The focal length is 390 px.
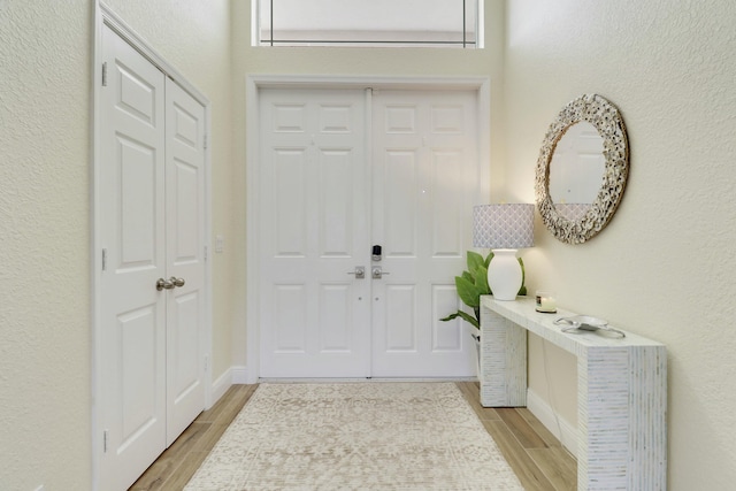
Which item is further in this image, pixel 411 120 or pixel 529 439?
pixel 411 120

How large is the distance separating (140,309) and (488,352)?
6.98 feet

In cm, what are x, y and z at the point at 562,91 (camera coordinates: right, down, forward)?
(113, -89, 224)

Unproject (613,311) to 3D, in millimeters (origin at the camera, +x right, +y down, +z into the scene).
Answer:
(1128, 301, 1783)

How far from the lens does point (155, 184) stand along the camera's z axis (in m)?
2.01

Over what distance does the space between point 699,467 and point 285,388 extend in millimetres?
2459

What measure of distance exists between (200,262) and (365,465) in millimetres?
1591

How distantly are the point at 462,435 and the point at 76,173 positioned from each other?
7.54 ft

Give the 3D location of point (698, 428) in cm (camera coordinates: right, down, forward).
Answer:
(115, 63, 135)

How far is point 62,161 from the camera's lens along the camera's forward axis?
1.38 m

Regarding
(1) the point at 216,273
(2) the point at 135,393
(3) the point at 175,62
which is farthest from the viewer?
(1) the point at 216,273

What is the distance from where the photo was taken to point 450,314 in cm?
319

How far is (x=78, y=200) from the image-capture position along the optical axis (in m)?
1.46

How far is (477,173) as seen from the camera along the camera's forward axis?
3.19 metres

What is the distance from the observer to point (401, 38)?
3.19 m

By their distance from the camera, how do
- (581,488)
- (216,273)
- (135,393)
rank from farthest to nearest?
(216,273) > (135,393) > (581,488)

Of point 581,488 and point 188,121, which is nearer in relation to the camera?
point 581,488

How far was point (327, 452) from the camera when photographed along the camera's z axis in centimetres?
209

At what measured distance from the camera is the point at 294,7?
320cm

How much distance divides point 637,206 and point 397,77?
2.07 metres

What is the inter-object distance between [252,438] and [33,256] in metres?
1.51

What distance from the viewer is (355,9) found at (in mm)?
3195

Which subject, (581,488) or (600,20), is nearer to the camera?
(581,488)
